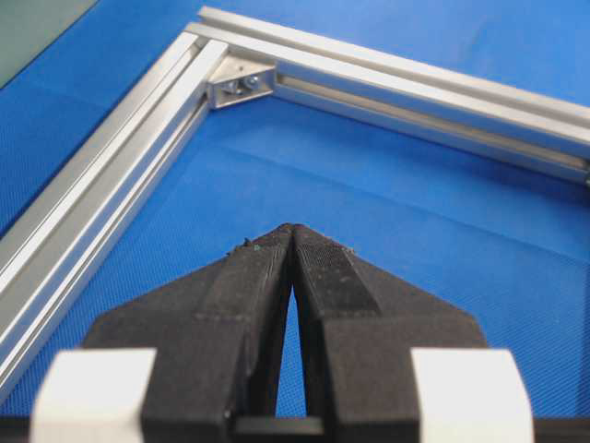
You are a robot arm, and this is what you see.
### Camera-to-surface at column 271, row 107 range?
The depth is 33.6 cm.

### What distance is the surface at column 71, row 418 from the camera at?
Maybe 6.0 cm.

### depth of the surface at column 129, row 101 relative to the surface at column 359, row 365, how much more
23.3 cm behind.

### Distance of the surface at column 365, row 88 from the lens?
The depth is 31.3 cm.

### How far is the surface at column 548, row 377 from me, looking through this camera?
The surface at column 548, row 377 sits about 23.7 cm away.

### Report the depth value at the surface at column 132, row 269.
Estimated at 26.1 cm.

